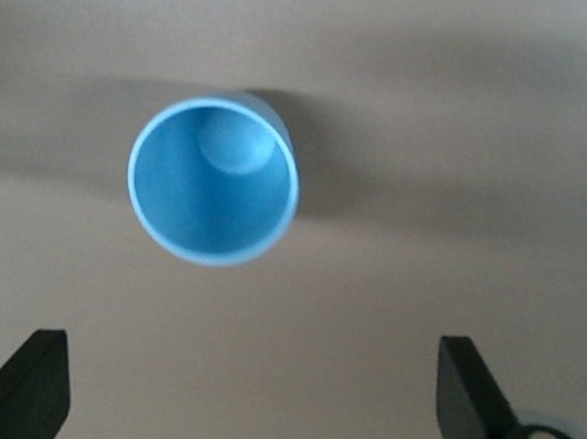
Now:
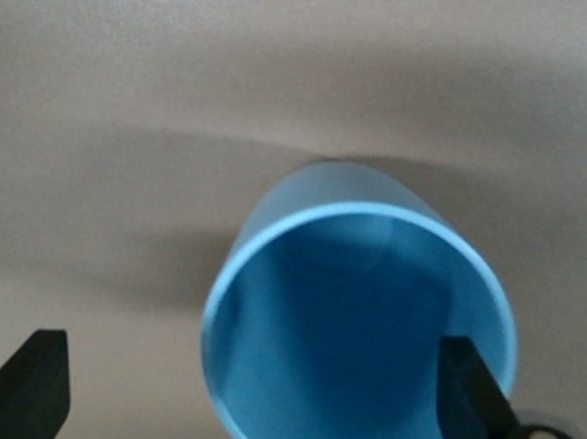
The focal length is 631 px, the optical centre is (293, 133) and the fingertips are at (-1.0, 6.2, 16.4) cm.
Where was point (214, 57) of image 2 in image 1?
[155, 28]
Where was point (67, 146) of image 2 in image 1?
[62, 90]
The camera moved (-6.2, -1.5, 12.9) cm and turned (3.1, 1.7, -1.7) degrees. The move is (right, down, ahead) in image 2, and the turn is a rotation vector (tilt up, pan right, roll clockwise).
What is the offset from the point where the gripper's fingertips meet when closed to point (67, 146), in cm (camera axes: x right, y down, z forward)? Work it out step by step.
In image 1: (62, 90)
Lens distortion: small
Without the rotation = (62, 90) rotated by (-3.1, -1.7, 1.7) degrees = (42, 117)
Disparity in y = 117 − 146 = -29 px
Pixels from centre = 117 − 133 = -16 px
Depth = (focal length × move down − pixels from centre × move ahead) / disparity = (631 × (-1.5) − (-16) × 12.9) / (-29) = (-946.5 − (-206.4)) / (-29) = -740.1 / (-29) = 25.5 cm
Right of the camera = (x − centre x) × depth / focal length = (67 − 293) × 25.5 / 631 = -9.1 cm
Down from the camera = (y − centre y) × depth / focal length = (146 − 133) × 25.5 / 631 = 0.5 cm
From the fingertips = (right, down, depth) − fingertips = (-9.1, 0.5, 25.5) − (-1.0, 6.2, 16.4) = (-8.1, -5.7, 9.1) cm
Between the fingers? no
